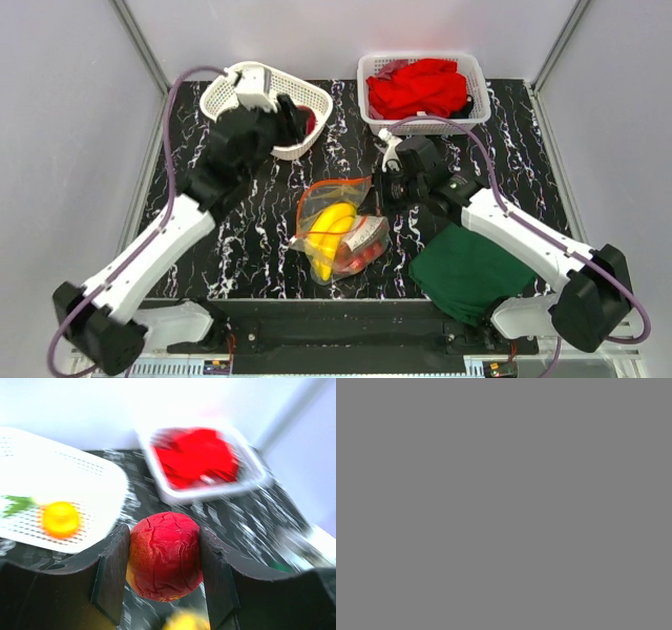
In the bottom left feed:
A gripper closing on the red fruit near x=165, y=554 needs an opening of about 47 millimeters.
